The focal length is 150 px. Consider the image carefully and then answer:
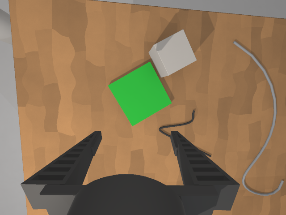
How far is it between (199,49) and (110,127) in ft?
0.72

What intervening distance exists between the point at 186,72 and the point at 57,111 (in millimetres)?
245

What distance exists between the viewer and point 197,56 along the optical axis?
0.27 m

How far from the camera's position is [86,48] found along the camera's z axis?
0.816ft

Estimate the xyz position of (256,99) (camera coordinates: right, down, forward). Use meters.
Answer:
(0.233, -0.017, 0.301)

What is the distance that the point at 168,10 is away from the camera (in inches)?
10.11

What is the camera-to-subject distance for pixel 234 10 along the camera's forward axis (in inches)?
38.55

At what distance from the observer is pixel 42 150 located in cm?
26.2

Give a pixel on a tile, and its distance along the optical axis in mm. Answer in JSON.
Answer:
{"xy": [140, 93], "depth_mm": 262}

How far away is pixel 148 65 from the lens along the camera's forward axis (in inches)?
10.12

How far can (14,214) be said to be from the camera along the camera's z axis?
0.98 meters

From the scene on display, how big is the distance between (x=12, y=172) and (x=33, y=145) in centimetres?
100.3

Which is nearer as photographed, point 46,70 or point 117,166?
point 46,70

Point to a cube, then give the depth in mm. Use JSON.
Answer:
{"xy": [172, 53], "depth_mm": 218}

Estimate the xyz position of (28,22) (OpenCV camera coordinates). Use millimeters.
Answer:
(-183, -136, 233)

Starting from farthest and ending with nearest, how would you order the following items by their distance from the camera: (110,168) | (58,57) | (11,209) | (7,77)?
(11,209)
(7,77)
(110,168)
(58,57)

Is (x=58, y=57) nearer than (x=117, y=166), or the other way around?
(x=58, y=57)

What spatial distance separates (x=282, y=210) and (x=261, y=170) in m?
0.13

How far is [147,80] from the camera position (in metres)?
0.26
